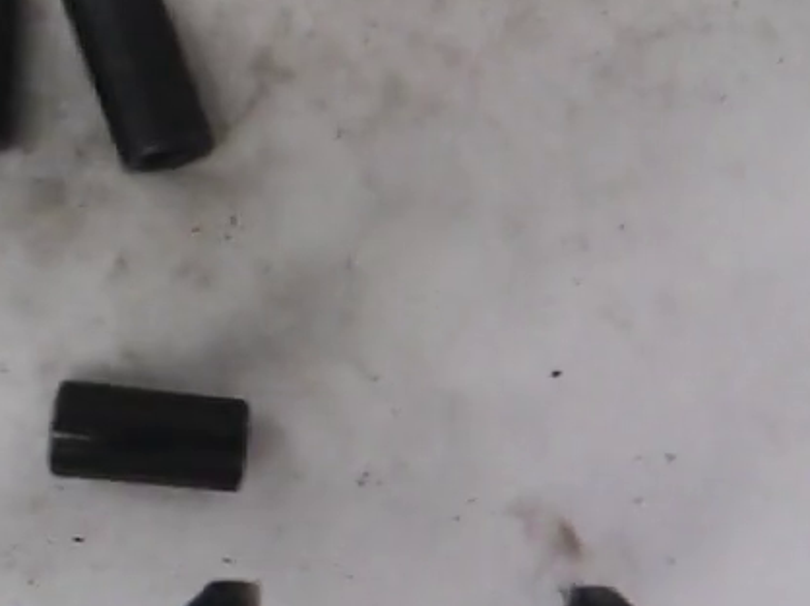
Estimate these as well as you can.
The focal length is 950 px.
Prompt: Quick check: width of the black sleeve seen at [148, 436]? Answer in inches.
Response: About 0.7in across.

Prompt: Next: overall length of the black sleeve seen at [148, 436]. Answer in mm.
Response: 34mm end to end.

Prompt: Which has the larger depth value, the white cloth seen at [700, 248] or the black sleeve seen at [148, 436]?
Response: It would be the white cloth.

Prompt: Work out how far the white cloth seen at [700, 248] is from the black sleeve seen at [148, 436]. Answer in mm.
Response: Approximately 133mm.

